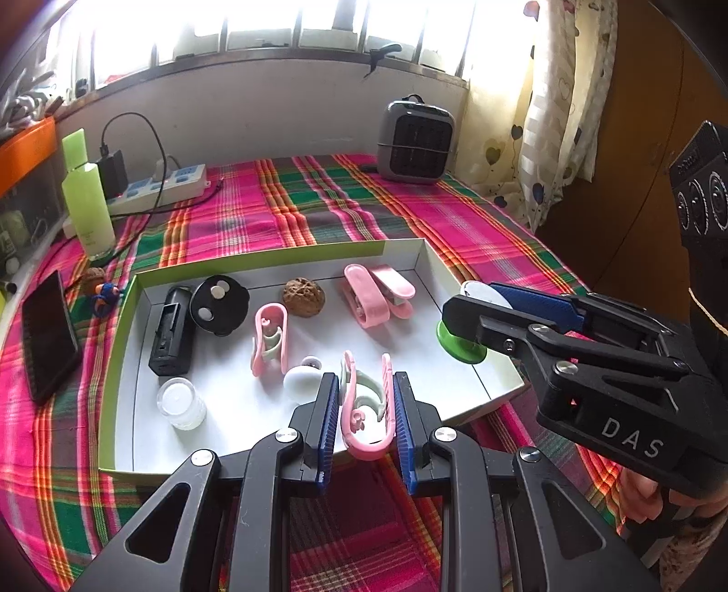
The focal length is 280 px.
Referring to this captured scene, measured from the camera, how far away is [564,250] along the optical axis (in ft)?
2.736

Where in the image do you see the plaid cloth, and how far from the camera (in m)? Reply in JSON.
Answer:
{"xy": [318, 205], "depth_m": 0.317}

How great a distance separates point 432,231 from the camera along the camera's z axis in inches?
12.14

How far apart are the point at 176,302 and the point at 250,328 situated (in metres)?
0.058

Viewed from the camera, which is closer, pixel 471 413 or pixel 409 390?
pixel 409 390

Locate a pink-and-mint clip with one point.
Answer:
[366, 410]

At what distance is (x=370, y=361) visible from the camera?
18.4 centimetres

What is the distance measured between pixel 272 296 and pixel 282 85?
46.4 cm

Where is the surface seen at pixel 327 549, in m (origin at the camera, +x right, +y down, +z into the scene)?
(-0.018, 0.121, 0.103)

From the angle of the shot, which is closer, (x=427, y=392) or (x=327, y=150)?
(x=427, y=392)

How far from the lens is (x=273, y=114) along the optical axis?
428 mm

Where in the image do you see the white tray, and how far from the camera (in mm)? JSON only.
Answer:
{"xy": [493, 387], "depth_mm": 179}

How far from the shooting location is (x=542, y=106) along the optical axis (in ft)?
1.209

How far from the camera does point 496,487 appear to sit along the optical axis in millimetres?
63

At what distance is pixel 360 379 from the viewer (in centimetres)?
12.2

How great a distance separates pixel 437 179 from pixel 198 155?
44.8 centimetres

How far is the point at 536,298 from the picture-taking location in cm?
12.6

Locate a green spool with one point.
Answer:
(457, 343)

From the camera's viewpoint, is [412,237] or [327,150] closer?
[412,237]

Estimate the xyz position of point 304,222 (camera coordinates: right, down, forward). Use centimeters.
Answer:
(-6.3, -9.1, 28.0)

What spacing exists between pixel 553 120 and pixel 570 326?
553 millimetres
